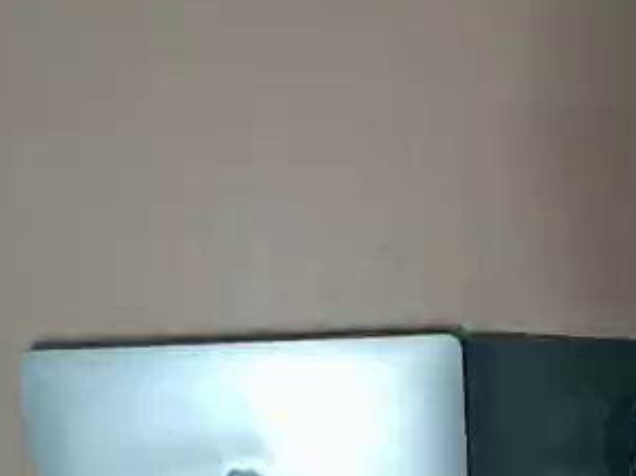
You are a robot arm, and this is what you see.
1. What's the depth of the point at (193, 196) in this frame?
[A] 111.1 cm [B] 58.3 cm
[B]
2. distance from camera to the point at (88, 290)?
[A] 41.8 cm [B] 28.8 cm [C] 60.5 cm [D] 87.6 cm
[C]
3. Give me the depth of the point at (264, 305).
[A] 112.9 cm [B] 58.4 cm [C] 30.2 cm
[B]
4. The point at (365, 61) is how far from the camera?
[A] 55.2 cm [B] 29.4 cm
[A]
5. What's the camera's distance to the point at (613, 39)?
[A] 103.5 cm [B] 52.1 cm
[B]
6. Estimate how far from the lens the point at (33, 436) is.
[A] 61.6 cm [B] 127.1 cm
[A]
